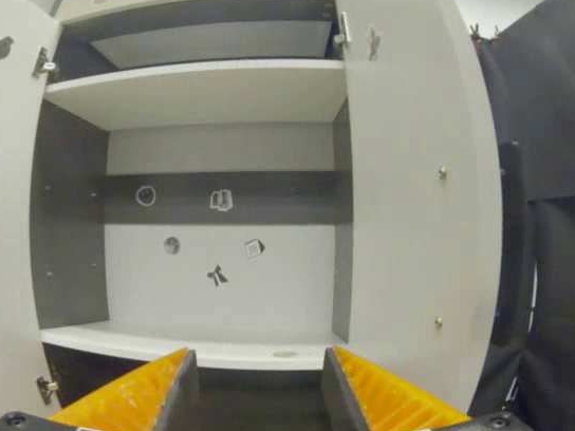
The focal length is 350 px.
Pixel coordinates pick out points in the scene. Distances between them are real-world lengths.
Q1. Quick check: how far is the spot at pixel (532, 90) from the spot at pixel (348, 404)?
A1. 50.5 inches.

Q2. Quick check: how far is the spot at pixel (390, 357) from the spot at pixel (488, 318)?
A2. 5.5 inches.

Q3. Quick check: how far is the spot at pixel (110, 76) from the spot at pixel (290, 51)?
A3. 15.1 inches.

Q4. please estimate depth for the spot at pixel (290, 51)
A4. 25.4 inches.

Q5. How far is the spot at pixel (390, 357) from me, looking through this camera?
A5. 10.3 inches.

Q6. What's the z-distance of the spot at pixel (110, 76) from the camera?
A6. 16.7 inches.

Q7. From the camera, how far is the spot at pixel (348, 404)?
A7. 4.0 inches.

Q8. Estimate how far from the lens the spot at pixel (488, 318) is.
A8. 5.9 inches.

